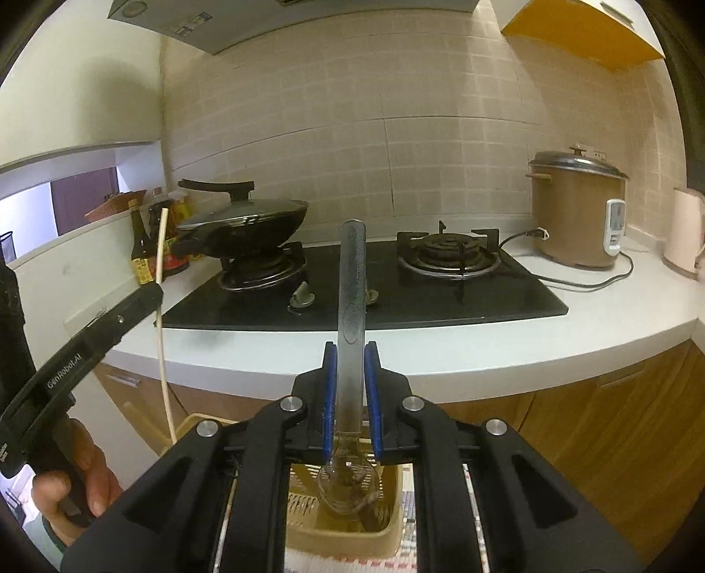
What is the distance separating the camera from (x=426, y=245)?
52.3cm

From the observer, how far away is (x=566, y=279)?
1.324 feet

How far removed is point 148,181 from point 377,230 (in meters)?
0.93

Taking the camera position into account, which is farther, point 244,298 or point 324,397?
point 244,298

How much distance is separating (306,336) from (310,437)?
29.8cm

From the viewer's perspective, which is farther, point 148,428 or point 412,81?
point 412,81

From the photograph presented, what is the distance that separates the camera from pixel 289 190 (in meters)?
0.80

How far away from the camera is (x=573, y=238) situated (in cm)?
42.9

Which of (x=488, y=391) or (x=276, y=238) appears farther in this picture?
(x=276, y=238)

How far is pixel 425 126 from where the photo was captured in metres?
0.67

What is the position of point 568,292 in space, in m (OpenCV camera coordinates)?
(0.381, 0.008, 0.363)

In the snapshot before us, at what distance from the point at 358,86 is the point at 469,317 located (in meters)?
0.71

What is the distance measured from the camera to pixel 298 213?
0.53 meters

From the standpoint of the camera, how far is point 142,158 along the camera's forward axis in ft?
2.48

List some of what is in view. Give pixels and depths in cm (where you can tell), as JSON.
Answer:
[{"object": "woven yellow basket", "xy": [388, 536]}, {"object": "chopstick", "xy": [161, 353]}, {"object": "black gas hob", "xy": [441, 304], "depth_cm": 38.6}, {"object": "lidded wok", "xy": [251, 221], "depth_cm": 43.4}, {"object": "white counter", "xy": [485, 348], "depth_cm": 28.7}, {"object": "brown rice cooker", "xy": [577, 212], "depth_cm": 40.2}]

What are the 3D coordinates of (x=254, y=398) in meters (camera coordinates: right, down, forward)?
(-0.139, 0.159, 0.348)

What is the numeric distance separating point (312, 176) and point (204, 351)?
2.016ft

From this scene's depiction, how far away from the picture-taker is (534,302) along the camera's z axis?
1.139 ft
